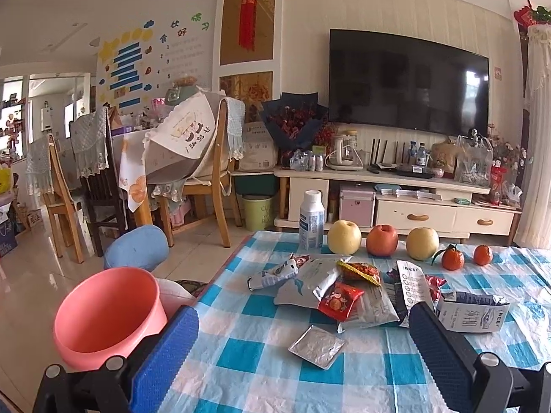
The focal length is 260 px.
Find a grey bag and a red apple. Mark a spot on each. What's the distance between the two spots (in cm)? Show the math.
Grey bag: at (313, 281), depth ≈ 42.2 cm
Red apple: at (382, 240), depth ≈ 57.2 cm
Offset in the image plane ≈ 17.4 cm
Depth offset = 57.2 - 42.2 = 15.0 cm
Total distance = √(offset in the image plane² + depth offset²) = √(17.4² + 15.0²) = 23.0 cm
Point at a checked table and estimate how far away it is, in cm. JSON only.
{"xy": [261, 376], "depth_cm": 29.8}
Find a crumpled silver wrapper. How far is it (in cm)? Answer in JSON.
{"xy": [272, 274], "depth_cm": 46.6}
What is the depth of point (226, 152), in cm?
139.7
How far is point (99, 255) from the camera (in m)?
1.397
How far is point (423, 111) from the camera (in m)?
1.537
